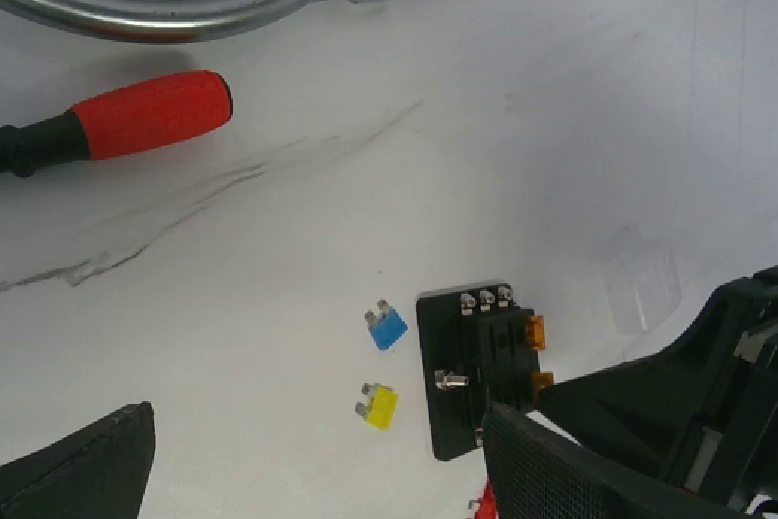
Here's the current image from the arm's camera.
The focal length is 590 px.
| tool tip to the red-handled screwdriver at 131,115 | 119 millimeters |
